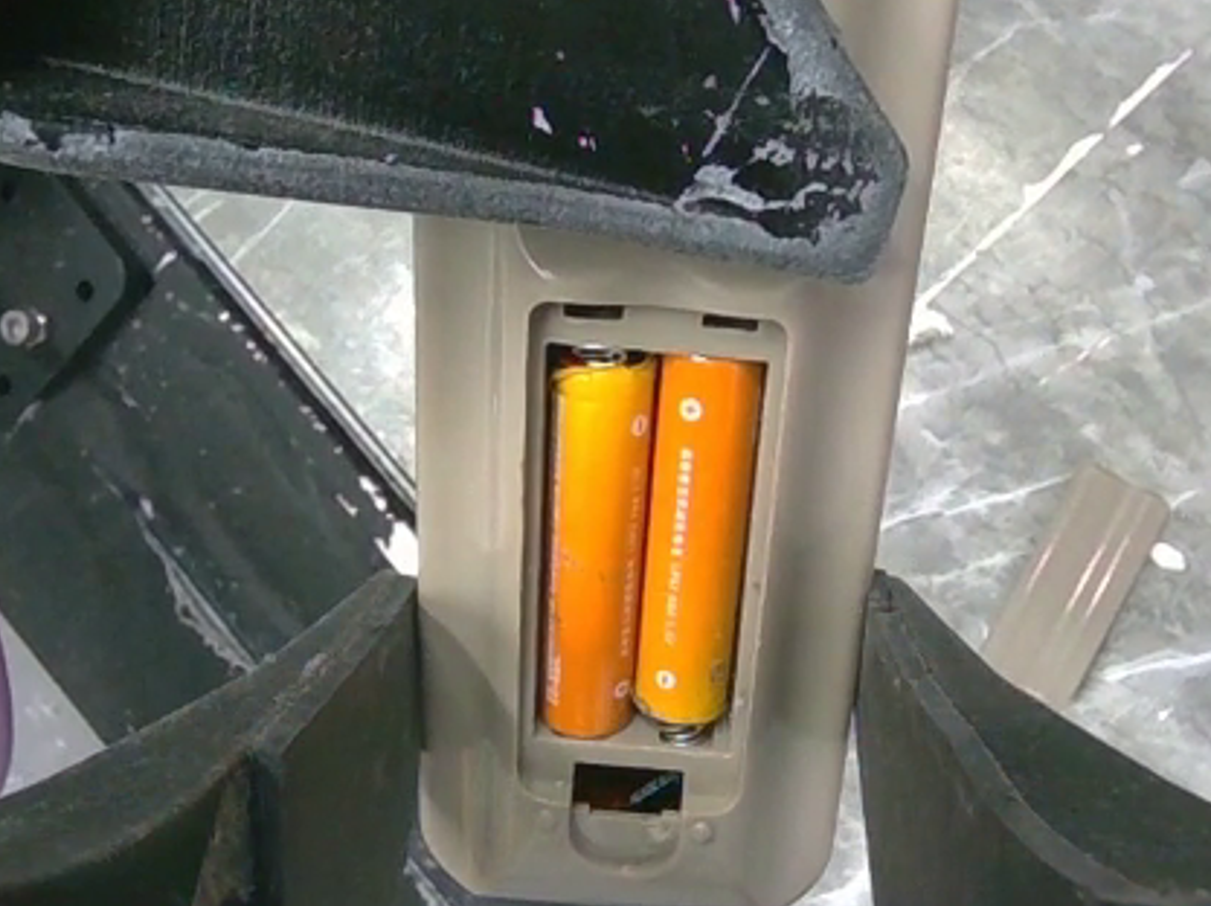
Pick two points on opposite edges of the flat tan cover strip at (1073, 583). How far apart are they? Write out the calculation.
Physical size: about 2.3 cm
Endpoints: (1032, 561), (1119, 608)
Size in the image = sqrt((1119 - 1032)^2 + (608 - 561)^2) = 99 px
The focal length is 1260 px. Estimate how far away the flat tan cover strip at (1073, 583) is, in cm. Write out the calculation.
Depth = focal length * physical size / size in the image = 1260 * 2.3 / 99 = 29.3 cm
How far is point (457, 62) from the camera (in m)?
0.098
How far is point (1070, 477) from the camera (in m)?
0.304
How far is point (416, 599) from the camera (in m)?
0.134
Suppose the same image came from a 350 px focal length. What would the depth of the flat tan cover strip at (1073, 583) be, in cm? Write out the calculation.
Depth = focal length * physical size / size in the image = 350 * 2.3 / 99 = 8.1 cm
